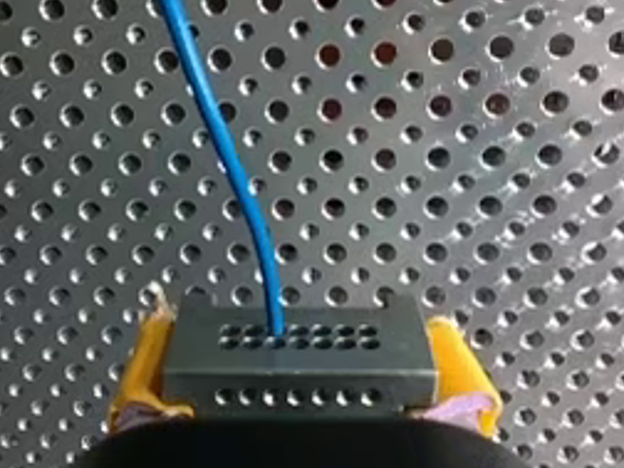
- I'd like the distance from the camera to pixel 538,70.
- 268 millimeters
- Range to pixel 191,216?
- 303 millimeters
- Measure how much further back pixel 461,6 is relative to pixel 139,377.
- 144 millimeters
